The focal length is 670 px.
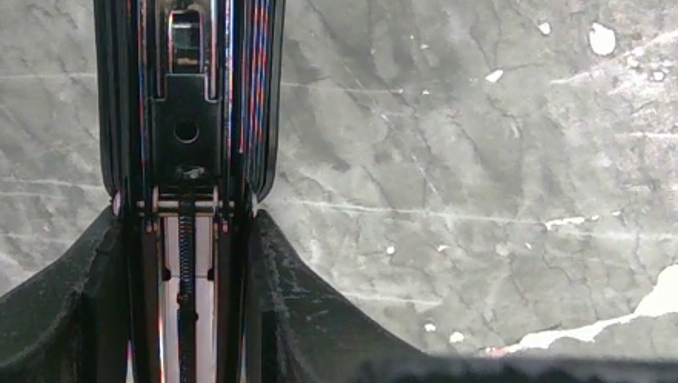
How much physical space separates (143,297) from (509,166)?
11.5 cm

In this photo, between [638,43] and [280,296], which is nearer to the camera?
[280,296]

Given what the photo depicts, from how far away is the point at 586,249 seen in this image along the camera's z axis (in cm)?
21.0

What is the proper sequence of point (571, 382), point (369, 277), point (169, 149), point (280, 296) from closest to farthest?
point (571, 382) → point (280, 296) → point (169, 149) → point (369, 277)

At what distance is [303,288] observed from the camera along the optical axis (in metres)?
0.100

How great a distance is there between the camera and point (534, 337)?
21.9 cm

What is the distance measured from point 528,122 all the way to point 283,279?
0.116m

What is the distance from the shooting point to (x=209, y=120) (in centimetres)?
12.2

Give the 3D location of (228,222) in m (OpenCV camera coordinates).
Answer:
(-0.022, 0.006, 0.130)

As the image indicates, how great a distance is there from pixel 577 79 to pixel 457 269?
6.4 centimetres

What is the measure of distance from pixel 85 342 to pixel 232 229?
0.055 metres

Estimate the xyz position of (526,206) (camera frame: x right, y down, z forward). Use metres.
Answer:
(0.053, 0.004, 0.204)

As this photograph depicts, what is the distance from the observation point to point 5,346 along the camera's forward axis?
7.1 cm

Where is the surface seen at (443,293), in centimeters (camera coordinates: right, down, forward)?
(3.0, 3.0, 21.2)

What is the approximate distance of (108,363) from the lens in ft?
0.291

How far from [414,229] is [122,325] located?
12.0cm

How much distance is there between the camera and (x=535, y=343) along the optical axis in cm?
22.0

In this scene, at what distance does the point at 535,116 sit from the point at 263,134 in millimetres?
96

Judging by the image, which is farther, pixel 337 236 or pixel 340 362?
pixel 337 236

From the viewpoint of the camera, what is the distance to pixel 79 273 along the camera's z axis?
9.9 centimetres

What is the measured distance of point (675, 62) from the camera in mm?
192

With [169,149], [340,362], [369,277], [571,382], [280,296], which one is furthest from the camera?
[369,277]

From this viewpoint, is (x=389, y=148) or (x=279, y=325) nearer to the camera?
(x=279, y=325)
